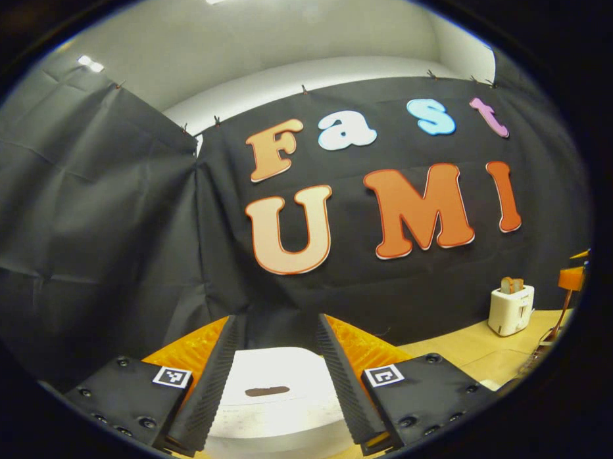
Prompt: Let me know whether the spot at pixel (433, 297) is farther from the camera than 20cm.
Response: yes

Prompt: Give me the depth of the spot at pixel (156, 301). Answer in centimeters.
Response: It's 46.1cm away.

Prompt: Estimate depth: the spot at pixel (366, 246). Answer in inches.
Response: The depth is 19.7in.

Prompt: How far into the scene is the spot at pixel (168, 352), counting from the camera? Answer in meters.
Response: I'd say 0.071m.

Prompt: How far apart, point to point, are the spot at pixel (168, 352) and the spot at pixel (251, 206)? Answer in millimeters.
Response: Close to 585mm.

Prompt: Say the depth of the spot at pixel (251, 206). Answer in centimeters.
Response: Estimated at 62.6cm.

